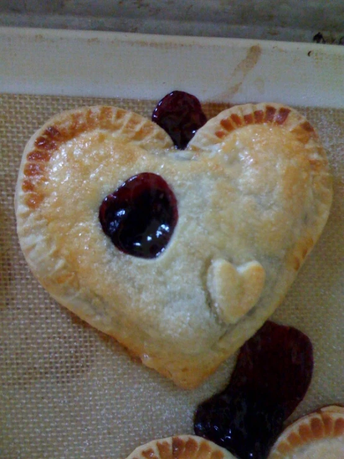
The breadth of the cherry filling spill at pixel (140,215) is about 25 millimeters.
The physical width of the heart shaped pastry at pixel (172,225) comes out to 102 millimeters.
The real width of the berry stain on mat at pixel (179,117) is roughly 19 millimeters.
